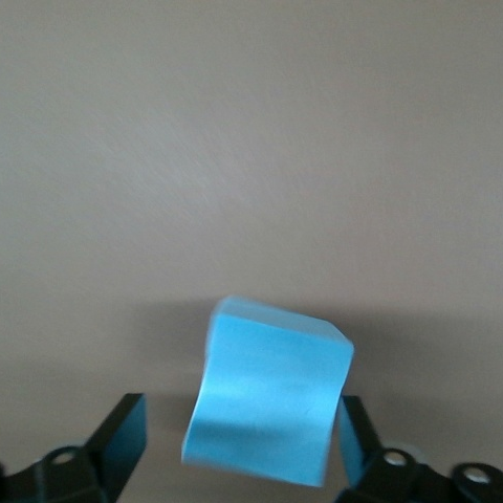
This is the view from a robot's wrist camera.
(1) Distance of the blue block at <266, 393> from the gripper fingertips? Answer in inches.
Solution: 0.6 inches.
